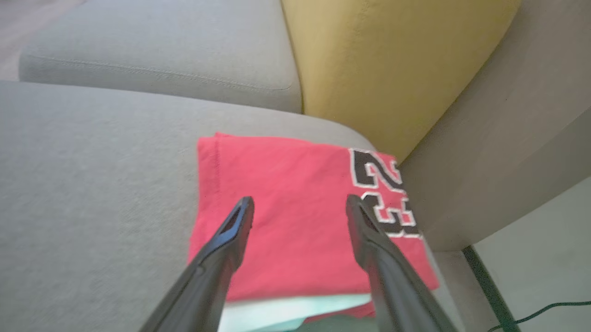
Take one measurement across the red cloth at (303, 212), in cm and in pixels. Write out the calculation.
Actual size ≈ 13.7 cm
Edges: (298, 296), (308, 142)
Size in pixels = √((308 - 298)² + (296 - 142)²) = 154 px
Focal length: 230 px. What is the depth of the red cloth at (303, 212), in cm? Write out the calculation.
Distance = focal length · actual size / size in pixels = 230 · 13.7 / 154 = 20.5 cm
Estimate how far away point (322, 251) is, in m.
0.18
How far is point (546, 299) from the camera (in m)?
0.57
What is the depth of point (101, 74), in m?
0.39
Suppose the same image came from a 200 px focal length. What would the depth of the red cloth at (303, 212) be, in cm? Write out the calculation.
Distance = focal length · actual size / size in pixels = 200 · 13.7 / 154 = 17.8 cm
